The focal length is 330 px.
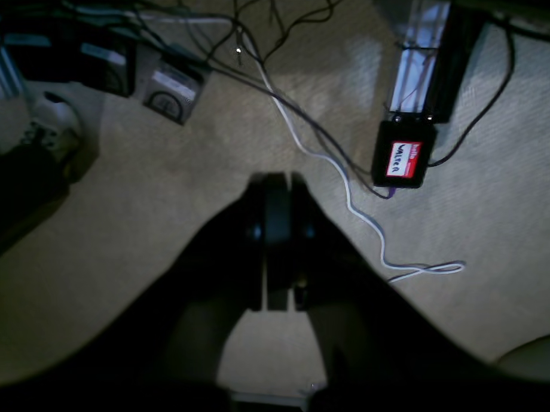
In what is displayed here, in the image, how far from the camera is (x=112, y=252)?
1.020 m

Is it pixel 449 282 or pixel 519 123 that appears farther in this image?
pixel 449 282

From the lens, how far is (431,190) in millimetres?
793

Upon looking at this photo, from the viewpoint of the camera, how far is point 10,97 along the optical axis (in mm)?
694

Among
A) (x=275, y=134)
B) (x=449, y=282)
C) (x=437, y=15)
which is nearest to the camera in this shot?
(x=437, y=15)

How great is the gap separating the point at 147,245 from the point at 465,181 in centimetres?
88.2

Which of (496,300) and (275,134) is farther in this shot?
(496,300)

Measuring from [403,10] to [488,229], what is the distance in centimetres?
58.8

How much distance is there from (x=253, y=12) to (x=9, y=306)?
1.416 m

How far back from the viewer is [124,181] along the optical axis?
857mm

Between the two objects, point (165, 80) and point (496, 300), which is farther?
point (496, 300)

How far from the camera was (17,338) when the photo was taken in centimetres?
139.5

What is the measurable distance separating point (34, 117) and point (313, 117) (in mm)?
629

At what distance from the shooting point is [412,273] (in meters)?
0.951

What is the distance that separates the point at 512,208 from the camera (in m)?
0.797

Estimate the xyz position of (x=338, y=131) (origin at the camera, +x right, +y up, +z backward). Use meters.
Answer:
(0.138, 0.165, -0.717)

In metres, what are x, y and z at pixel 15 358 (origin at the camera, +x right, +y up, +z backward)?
(-1.215, -0.716, -1.492)

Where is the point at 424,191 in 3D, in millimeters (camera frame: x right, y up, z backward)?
(365, 34, -799)

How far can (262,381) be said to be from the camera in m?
1.362

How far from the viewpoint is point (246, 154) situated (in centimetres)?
77.4

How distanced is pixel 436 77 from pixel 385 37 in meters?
0.119

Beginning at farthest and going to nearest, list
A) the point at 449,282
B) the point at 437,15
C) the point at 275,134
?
the point at 449,282 > the point at 275,134 > the point at 437,15

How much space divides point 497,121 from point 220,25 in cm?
60.3
